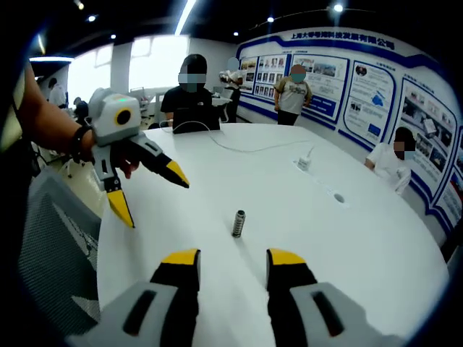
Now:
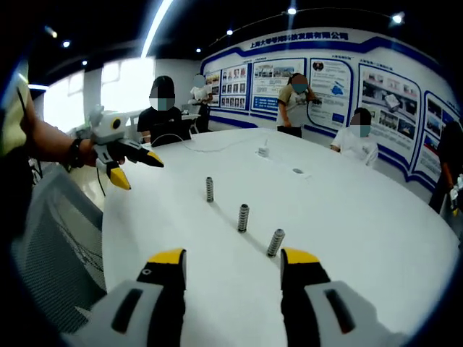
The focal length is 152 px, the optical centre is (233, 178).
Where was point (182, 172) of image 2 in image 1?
[204, 179]
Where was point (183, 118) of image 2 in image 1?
[213, 102]
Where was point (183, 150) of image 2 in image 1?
[209, 142]
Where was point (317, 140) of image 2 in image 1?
[349, 148]
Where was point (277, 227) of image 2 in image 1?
hidden
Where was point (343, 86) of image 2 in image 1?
[384, 97]
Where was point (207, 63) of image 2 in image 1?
[244, 48]
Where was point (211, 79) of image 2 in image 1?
[247, 64]
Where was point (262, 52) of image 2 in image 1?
[304, 45]
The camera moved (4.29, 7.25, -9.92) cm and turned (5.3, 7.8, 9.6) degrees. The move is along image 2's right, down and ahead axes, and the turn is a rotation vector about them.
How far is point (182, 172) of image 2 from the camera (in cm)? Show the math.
Match in image 1: (204, 179)
Lens distortion: small
With the camera's turn undone = (204, 179) rotated by (-5.3, -7.8, -9.6) degrees = (183, 200)
Disparity in y = 200 - 172 = 28 px
Pixels from centre = 200 - 178 = 22 px
Depth = (focal length * move down - pixels from centre * move ahead) / disparity = (152 * 7.25 - 22 * (-9.92)) / 28 = (1102 - (-218.24)) / 28 = 1320.24 / 28 = 47.2 cm
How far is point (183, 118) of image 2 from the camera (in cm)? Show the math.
Match in image 1: (213, 102)
Lens distortion: too large to triangulate
Depth: about 207.9 cm
